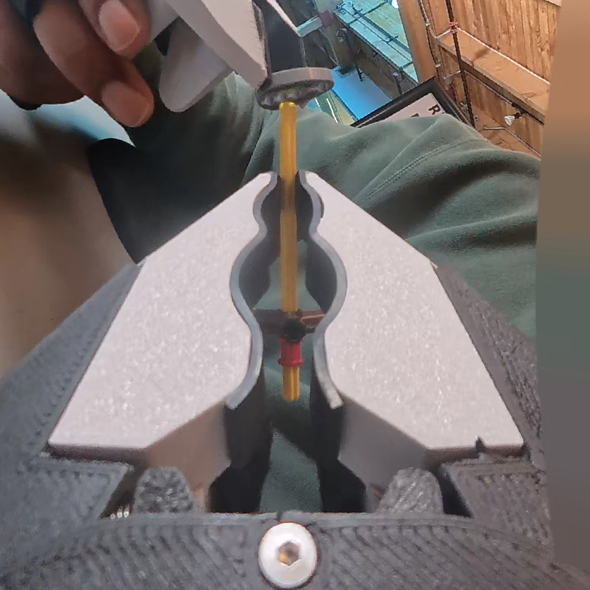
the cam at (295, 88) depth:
13.6 centimeters
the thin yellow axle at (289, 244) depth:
13.7 centimeters
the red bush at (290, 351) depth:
14.4 centimeters
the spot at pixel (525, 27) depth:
436.2 centimeters
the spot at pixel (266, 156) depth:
38.4 centimeters
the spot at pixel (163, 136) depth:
34.2 centimeters
